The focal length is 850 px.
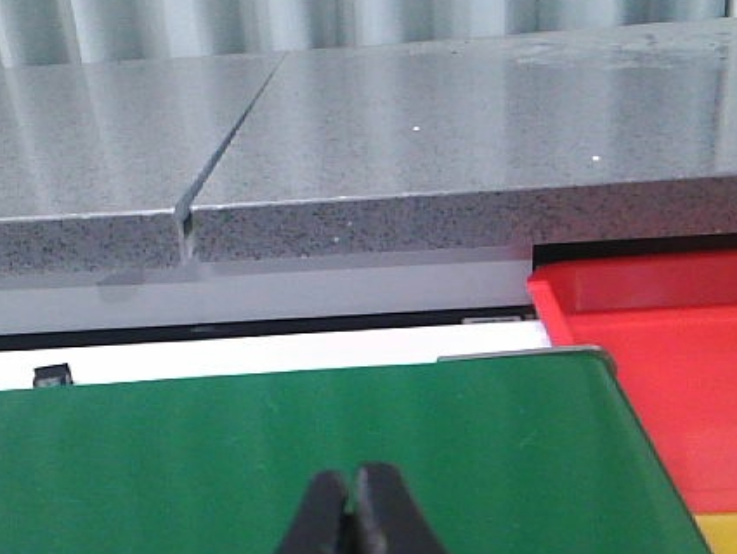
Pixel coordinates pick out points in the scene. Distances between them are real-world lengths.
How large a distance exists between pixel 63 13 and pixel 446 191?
769 mm

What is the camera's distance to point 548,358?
15.09 inches

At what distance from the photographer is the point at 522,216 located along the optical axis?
53.0 cm

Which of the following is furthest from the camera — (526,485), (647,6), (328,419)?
(647,6)

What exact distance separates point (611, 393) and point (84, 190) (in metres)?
0.38

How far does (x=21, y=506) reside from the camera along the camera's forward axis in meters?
0.31

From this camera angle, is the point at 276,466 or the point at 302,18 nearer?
the point at 276,466

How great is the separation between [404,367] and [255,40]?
82.4 centimetres

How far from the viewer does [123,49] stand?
1119mm

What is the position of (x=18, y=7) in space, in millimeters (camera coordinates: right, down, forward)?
(-446, -341, 1094)

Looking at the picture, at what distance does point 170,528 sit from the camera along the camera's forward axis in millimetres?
294

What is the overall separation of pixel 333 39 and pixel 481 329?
26.44 inches

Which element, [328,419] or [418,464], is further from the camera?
[328,419]

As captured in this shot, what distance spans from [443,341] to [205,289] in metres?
0.16

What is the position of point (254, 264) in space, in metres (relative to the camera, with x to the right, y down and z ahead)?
(-0.074, -0.008, 0.553)

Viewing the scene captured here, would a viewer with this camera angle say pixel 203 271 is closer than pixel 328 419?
No

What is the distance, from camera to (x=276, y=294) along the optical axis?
566mm

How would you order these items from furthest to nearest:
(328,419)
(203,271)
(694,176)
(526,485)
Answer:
(203,271)
(694,176)
(328,419)
(526,485)

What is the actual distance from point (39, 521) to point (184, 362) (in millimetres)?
249

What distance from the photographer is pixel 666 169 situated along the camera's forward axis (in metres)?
0.54

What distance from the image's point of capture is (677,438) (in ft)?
1.43

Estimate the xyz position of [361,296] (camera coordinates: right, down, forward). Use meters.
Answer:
(-0.005, 0.013, 0.567)

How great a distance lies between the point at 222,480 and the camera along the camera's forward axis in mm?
317
